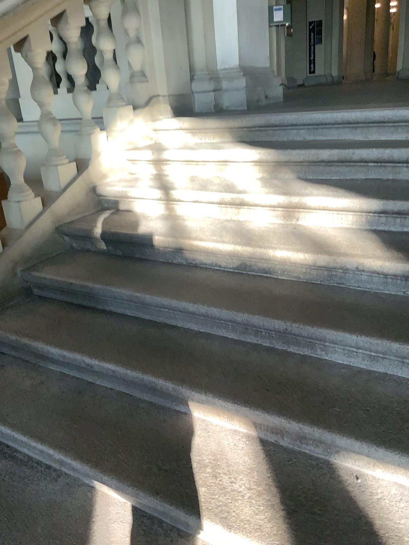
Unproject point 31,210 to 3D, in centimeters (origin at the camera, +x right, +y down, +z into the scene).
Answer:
(-89, -29, 235)

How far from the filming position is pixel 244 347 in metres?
1.70

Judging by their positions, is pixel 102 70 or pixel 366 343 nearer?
pixel 366 343

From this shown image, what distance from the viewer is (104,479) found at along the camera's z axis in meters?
1.38

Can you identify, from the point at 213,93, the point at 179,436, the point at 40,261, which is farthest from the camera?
the point at 213,93

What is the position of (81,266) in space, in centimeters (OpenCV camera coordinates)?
(-60, 0, 224)

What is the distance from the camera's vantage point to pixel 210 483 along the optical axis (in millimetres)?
1296

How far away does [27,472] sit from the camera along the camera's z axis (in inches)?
61.7

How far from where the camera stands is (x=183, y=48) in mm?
3086

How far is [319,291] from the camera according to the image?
5.73 ft

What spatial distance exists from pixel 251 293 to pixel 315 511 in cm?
82

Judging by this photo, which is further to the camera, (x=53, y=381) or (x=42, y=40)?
(x=42, y=40)

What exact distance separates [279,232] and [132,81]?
1557 millimetres

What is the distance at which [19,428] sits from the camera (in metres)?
1.60

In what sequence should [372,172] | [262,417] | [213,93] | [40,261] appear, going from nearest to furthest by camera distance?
1. [262,417]
2. [372,172]
3. [40,261]
4. [213,93]

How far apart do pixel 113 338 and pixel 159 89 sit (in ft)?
6.17

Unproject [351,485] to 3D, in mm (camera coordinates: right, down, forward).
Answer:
(407, 602, 1250)

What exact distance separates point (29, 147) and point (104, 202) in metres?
0.48

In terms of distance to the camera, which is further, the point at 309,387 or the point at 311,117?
the point at 311,117

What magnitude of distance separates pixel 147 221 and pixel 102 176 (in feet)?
1.95

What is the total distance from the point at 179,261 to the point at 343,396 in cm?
97

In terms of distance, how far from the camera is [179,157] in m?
2.69

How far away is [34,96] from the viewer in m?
2.26
